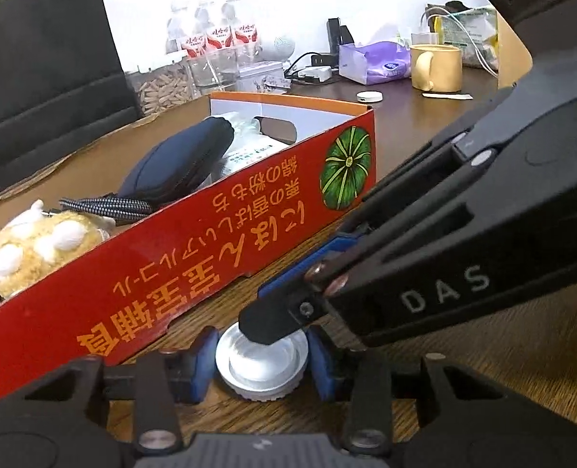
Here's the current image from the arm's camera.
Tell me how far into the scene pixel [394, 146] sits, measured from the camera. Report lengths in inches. Approx. 14.4 inches
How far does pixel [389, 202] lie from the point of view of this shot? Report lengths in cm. Approx. 14.4 centimetres
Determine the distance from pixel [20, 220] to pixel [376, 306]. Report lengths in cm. Approx. 30.6 centimetres
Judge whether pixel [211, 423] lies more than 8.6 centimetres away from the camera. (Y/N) Y
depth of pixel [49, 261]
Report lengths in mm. Approx. 209 millimetres
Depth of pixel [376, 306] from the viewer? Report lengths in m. Approx. 0.076 metres
